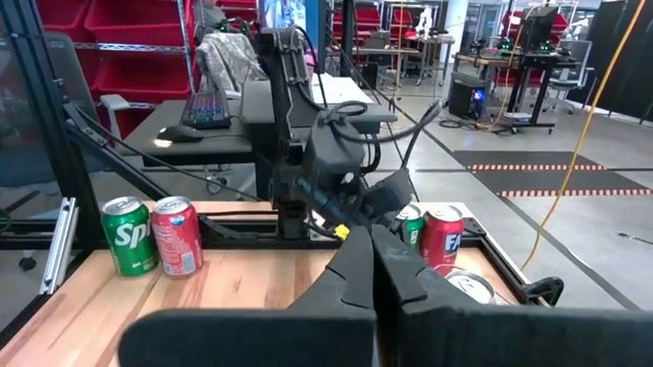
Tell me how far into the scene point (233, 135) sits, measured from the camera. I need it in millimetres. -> 1157 millimetres, roughly.
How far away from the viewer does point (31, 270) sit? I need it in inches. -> It's about 21.4 inches away.
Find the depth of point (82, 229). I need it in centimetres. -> I'd say 57.3 centimetres.
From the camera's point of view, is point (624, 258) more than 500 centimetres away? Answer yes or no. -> no
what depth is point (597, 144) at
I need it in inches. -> 160.3 inches from the camera.
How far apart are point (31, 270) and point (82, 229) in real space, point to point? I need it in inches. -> It comes to 3.7 inches.
